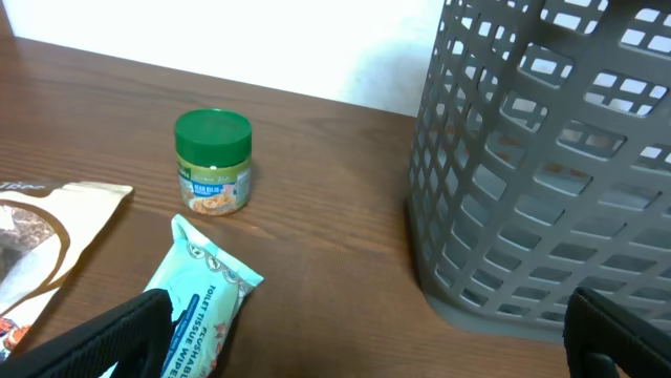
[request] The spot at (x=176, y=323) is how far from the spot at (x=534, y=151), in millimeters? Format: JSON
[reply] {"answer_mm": 214}
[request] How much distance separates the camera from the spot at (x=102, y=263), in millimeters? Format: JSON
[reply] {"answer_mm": 269}
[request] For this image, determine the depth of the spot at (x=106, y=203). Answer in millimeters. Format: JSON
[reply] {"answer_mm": 293}
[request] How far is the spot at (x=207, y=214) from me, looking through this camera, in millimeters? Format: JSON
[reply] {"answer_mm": 325}
